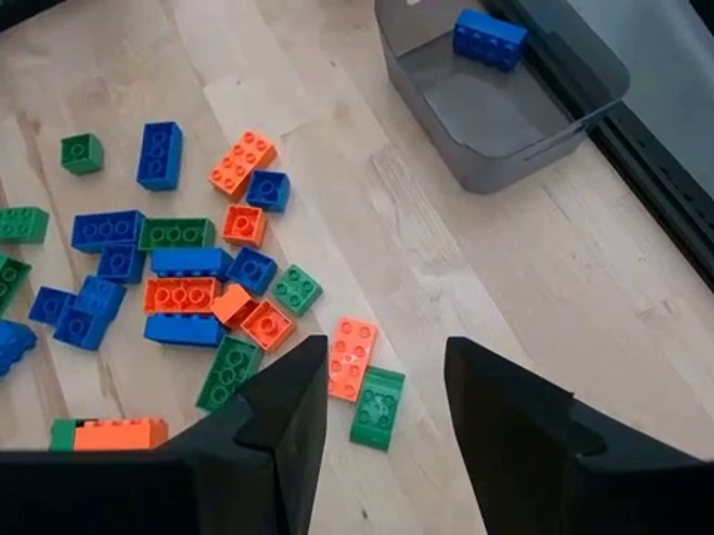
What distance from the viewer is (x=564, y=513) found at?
0.061m

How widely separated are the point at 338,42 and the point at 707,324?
0.433 m

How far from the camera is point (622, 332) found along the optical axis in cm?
39.5

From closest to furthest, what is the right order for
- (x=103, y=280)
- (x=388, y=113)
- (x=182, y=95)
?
(x=103, y=280) < (x=388, y=113) < (x=182, y=95)

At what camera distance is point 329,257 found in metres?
0.439

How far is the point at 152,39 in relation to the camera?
539mm

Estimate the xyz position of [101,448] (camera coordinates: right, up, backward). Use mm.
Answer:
(-203, -144, -377)

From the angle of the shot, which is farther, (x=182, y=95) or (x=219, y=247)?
(x=182, y=95)

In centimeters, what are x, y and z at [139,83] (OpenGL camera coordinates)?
(-23.9, 20.2, -52.2)

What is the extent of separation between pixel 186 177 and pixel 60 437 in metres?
0.257

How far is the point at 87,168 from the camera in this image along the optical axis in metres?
0.480

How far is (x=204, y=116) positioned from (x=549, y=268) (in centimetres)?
37.0

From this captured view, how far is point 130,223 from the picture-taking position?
0.449m

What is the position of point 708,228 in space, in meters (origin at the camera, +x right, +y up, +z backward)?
(0.289, 0.032, -0.398)

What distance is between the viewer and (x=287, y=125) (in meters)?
0.486

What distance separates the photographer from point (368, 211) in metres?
0.449

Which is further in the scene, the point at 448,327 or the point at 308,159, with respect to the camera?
the point at 308,159

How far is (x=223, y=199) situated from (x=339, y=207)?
115 millimetres

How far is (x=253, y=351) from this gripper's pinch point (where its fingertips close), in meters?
0.314

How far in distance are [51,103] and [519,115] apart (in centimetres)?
50.2

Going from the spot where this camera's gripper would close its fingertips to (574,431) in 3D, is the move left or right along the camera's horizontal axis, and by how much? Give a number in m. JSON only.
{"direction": "right", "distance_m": 0.021}

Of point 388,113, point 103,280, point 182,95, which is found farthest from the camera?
point 182,95

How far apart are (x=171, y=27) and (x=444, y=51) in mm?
308

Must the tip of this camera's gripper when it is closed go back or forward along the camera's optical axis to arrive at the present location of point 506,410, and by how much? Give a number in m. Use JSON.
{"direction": "back", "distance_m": 0.033}

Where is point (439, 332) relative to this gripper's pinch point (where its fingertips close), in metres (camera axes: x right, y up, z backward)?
(0.061, -0.036, -0.300)

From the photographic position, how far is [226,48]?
524 millimetres
